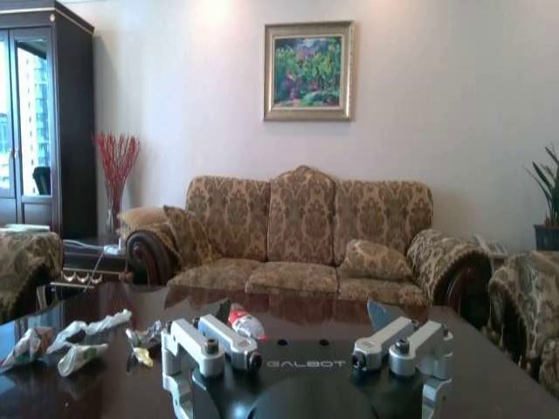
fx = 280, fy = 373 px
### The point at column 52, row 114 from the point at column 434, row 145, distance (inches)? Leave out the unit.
131.6

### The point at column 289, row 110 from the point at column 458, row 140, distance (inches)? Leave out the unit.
57.1

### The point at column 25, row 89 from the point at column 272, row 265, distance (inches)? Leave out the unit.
102.8

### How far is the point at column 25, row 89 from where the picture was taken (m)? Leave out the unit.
2.601

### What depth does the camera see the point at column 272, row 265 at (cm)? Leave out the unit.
207.7

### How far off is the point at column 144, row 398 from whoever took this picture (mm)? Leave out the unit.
627

